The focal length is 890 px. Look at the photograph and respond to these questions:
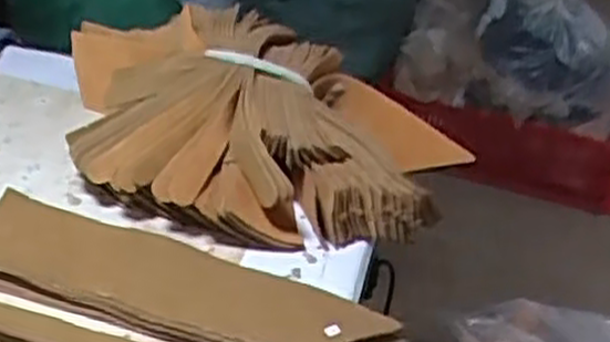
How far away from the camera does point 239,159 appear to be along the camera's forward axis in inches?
20.46

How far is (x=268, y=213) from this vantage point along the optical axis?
20.11 inches

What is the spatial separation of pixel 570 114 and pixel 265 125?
1.57 meters

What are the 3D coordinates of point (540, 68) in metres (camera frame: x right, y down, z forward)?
(0.498, -0.218, 1.937)

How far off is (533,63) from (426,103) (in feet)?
0.81

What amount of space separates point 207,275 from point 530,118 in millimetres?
1579

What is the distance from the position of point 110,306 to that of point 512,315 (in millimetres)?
430

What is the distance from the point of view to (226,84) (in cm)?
55.1

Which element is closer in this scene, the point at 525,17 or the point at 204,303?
the point at 204,303

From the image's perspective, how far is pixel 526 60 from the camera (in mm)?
1945

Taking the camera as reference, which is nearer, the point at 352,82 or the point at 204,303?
the point at 204,303

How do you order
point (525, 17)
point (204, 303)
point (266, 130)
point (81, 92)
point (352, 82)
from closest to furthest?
point (204, 303) → point (266, 130) → point (352, 82) → point (81, 92) → point (525, 17)

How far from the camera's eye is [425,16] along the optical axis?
2087 millimetres

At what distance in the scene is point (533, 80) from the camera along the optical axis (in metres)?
1.95

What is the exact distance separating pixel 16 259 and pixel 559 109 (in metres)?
1.66

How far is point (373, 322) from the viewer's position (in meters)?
0.47

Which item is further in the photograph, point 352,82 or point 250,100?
point 352,82

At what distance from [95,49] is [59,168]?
11.9 cm

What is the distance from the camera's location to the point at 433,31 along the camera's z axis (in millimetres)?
2087

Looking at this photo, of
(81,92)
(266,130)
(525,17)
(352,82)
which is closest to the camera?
(266,130)

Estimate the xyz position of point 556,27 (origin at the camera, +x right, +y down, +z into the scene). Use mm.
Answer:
(521, -299, 1910)

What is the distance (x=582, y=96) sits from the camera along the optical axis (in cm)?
196.9

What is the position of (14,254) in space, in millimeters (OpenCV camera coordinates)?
(-158, 45, 469)
